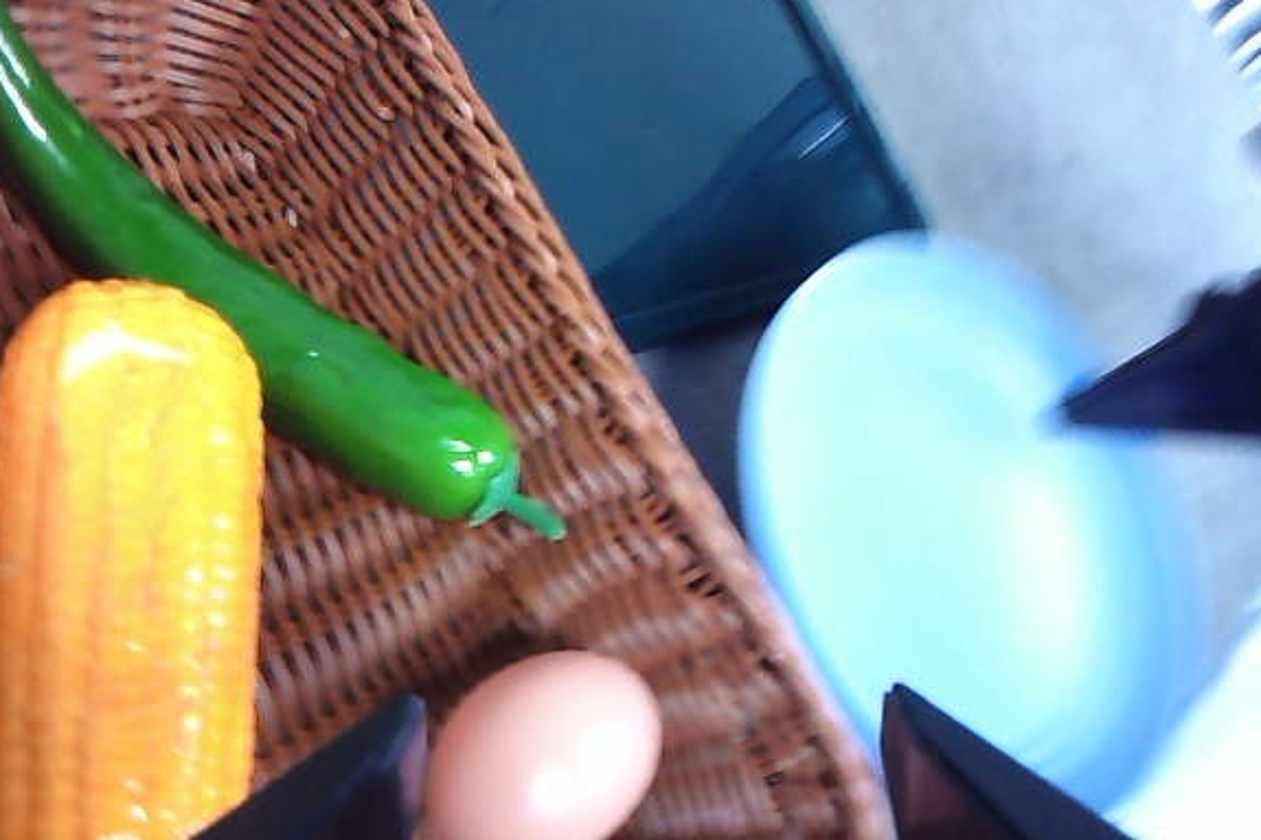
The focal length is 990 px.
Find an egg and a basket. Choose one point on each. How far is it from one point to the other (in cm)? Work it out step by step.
Egg: at (544, 759), depth ≈ 21.2 cm
Basket: at (286, 86), depth ≈ 27.0 cm
Offset across the image ≈ 18.2 cm
Depth offset = 27.0 − 21.2 = 5.8 cm
Distance = √(offset across the image² + depth offset²) = √(18.2² + 5.8²) = 19.1 cm
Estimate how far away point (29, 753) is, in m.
0.168
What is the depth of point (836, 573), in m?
0.339
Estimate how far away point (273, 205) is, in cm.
27.5
